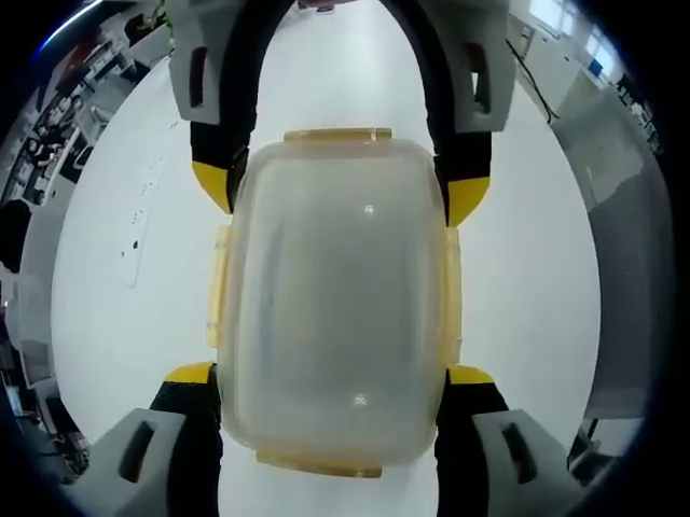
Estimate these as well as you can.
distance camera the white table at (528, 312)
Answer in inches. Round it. 6 inches
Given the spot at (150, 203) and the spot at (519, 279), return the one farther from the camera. The spot at (150, 203)
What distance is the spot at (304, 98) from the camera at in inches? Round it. 9 inches
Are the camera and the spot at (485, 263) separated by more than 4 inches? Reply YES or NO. YES
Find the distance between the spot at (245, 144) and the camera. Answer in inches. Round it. 4 inches
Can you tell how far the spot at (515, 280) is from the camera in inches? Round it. 6 inches
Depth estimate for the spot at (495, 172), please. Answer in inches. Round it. 7 inches
